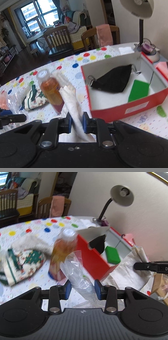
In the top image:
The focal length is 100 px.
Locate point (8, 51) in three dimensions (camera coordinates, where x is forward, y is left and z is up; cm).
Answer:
(297.8, 276.3, 125.8)

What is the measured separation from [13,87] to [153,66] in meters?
0.807

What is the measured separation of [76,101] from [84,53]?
1.873 ft

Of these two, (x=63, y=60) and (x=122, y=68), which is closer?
(x=122, y=68)

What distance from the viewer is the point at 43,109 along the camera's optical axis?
0.413 metres

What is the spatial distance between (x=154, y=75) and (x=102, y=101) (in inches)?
8.77

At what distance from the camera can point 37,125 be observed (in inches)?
3.12

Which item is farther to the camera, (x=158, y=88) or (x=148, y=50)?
(x=148, y=50)

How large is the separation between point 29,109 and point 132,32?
3.162 feet

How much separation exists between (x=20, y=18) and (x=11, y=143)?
16.658 feet

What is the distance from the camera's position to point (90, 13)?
1.624m

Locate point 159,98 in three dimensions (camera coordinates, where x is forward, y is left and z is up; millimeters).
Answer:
(259, -236, -41)

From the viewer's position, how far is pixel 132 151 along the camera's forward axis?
0.154 ft

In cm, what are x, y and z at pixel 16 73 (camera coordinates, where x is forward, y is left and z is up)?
(240.3, 183.5, 31.8)

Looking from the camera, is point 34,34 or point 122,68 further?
point 34,34

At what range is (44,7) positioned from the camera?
325.8 cm

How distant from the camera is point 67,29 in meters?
1.644

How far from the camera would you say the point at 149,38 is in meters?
0.594

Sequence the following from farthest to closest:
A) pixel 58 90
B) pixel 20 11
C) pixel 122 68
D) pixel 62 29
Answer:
pixel 20 11 → pixel 62 29 → pixel 122 68 → pixel 58 90

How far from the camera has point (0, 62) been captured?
2461mm

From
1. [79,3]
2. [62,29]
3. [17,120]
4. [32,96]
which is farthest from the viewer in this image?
[79,3]

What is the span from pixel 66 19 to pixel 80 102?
3.096 metres

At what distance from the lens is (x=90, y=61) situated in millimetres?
583
